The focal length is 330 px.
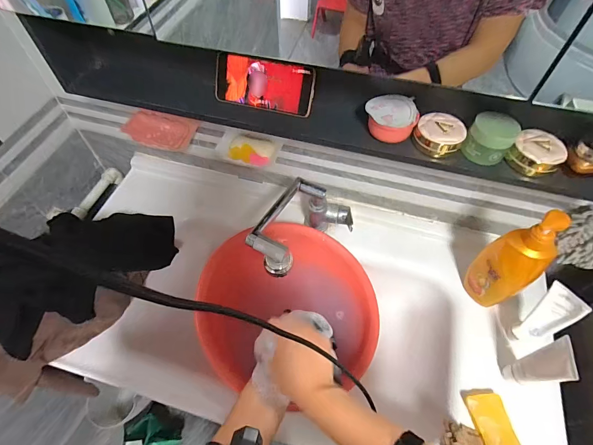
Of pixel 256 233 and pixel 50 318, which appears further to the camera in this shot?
pixel 50 318

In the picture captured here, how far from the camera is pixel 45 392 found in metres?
1.030

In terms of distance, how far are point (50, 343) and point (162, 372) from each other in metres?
0.219

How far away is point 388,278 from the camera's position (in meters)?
0.787

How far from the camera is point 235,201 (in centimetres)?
83.6

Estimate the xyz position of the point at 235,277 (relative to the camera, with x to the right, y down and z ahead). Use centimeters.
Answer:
(-12.7, 11.4, 69.1)

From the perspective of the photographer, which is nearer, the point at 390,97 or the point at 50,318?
the point at 390,97

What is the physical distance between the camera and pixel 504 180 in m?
0.516

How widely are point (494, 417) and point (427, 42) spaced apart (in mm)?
779

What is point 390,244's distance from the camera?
2.572ft

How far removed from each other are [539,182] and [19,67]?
1.037 meters

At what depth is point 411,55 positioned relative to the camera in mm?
804

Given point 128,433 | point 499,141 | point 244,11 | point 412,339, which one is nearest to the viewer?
point 499,141

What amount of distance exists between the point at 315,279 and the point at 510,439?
431 millimetres

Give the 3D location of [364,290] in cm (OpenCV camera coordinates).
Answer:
(14.7, 14.7, 71.8)

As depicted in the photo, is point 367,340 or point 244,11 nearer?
point 367,340

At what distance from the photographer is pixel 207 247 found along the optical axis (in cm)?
76.6

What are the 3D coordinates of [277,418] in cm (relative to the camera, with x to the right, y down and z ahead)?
(-2.3, 24.4, 41.5)

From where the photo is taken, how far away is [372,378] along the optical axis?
74.8 centimetres

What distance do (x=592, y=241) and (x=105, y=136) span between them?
3.737 ft

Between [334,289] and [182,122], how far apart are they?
507mm

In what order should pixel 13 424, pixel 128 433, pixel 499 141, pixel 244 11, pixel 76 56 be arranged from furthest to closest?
pixel 244 11 > pixel 128 433 > pixel 13 424 > pixel 76 56 > pixel 499 141

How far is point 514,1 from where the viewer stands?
0.658 m
